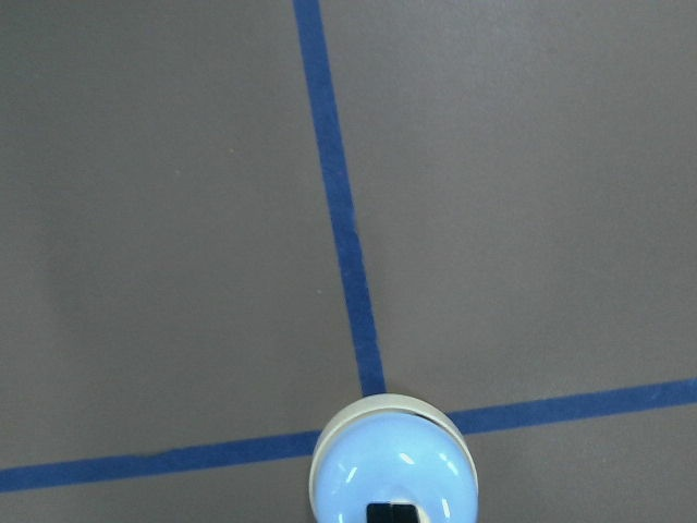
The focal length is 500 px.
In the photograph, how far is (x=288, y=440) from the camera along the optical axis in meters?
0.205

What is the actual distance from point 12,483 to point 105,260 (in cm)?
10.3

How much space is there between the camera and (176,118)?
20.1 cm

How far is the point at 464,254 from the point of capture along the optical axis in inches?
7.86

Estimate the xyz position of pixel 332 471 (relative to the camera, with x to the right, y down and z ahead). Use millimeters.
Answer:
(-6, 73, 173)

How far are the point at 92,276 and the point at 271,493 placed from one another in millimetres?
116

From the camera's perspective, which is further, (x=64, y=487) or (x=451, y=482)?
(x=64, y=487)

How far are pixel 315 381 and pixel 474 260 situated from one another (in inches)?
3.16

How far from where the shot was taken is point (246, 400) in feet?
0.673

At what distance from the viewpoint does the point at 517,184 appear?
198mm

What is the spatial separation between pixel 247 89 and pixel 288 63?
1.9 centimetres

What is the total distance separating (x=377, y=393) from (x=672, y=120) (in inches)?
6.21

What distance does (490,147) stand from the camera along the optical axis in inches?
7.77

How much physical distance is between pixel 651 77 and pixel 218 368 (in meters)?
0.206

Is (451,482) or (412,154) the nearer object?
(451,482)

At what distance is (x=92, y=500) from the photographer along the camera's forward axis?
211 millimetres

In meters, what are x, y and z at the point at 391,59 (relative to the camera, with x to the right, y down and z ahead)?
(0.017, -0.078, 0.197)

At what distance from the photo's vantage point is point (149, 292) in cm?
20.5

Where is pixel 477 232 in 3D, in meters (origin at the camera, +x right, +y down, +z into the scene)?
(0.051, -0.011, 0.199)

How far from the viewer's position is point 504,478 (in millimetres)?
204
